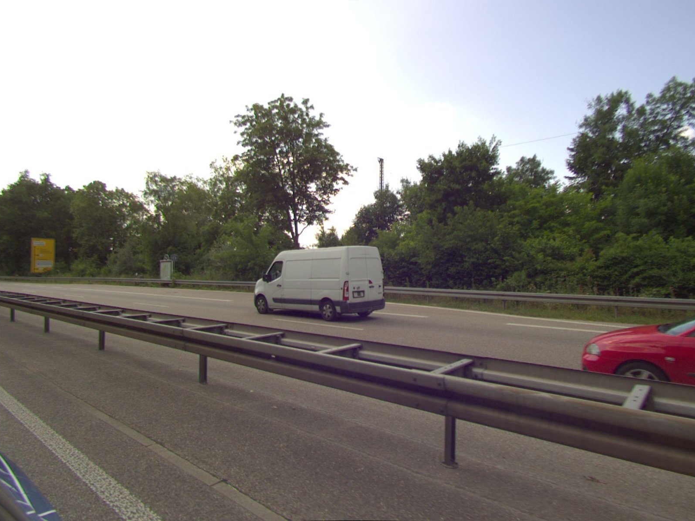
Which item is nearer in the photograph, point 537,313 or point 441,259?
point 537,313

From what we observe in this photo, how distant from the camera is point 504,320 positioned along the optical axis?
46.9 feet

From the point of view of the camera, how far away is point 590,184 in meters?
32.9

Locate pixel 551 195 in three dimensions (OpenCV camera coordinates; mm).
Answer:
(14954, -4667, 31509)

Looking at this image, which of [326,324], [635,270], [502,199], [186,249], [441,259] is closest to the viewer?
[326,324]

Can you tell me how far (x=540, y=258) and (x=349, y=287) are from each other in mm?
9138

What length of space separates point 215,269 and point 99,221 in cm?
3611

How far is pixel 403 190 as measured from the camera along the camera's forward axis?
51.8 m

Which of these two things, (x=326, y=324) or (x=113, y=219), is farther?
(x=113, y=219)

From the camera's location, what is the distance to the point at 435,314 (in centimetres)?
1639

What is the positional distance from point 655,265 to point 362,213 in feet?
127

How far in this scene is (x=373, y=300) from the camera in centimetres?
1292

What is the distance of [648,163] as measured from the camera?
30.6m

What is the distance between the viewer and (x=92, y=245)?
64.5 m

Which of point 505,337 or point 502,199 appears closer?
point 505,337

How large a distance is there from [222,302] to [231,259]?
10957mm

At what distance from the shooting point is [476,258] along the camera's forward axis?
19.4 metres

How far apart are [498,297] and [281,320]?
336 inches

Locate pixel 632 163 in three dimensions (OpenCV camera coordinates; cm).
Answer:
(2252, -745, 3377)

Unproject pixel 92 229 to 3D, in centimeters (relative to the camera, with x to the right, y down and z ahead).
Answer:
(-3964, -467, 6828)

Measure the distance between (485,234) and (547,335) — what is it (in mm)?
9108

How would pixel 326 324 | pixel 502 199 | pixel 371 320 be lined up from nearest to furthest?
pixel 371 320 → pixel 326 324 → pixel 502 199

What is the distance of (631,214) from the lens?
2698 cm
